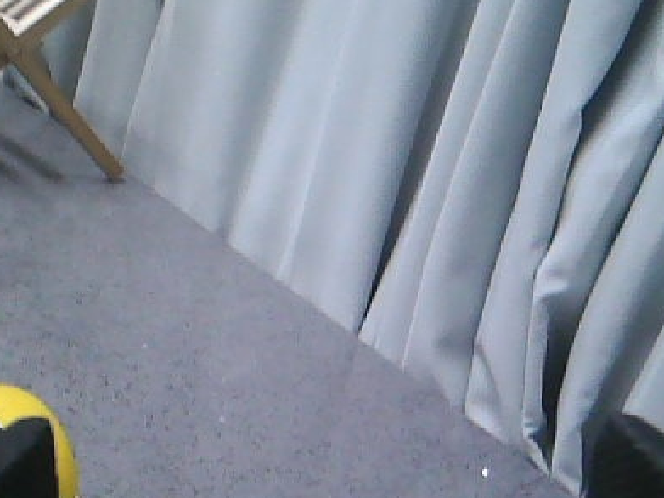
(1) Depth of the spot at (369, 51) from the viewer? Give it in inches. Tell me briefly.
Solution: 28 inches or so.
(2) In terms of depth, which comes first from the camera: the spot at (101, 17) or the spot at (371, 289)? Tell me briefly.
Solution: The spot at (371, 289) is closer.
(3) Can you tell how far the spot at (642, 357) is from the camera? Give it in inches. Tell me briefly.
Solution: I'd say 23 inches.
